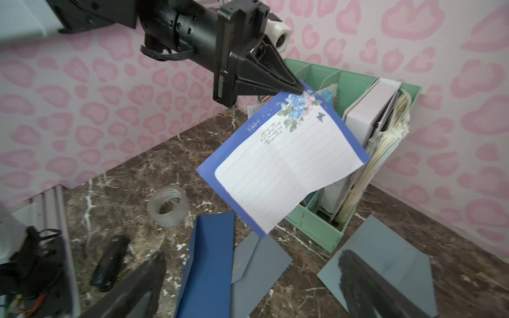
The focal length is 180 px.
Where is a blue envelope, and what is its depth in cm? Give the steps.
Location: (209, 264)
Endpoints: (185, 264), (232, 266)
Size in pixels = √((232 - 185)² + (266 - 264)²) = 47 px
Physical size ≈ 10.5 cm
Distance from the camera = focal length × physical size / size in pixels = 180 × 10.5 / 47 = 40.2 cm
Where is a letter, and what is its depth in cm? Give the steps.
Location: (286, 165)
Endpoints: (229, 205), (338, 115)
Size in pixels = √((338 - 229)² + (205 - 115)²) = 141 px
Physical size ≈ 16.6 cm
Distance from the camera = focal length × physical size / size in pixels = 180 × 16.6 / 141 = 21.2 cm
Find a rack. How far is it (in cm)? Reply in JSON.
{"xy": [316, 230], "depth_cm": 40.4}
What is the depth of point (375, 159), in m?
0.303
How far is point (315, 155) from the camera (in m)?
0.219
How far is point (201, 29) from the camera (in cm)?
19.6
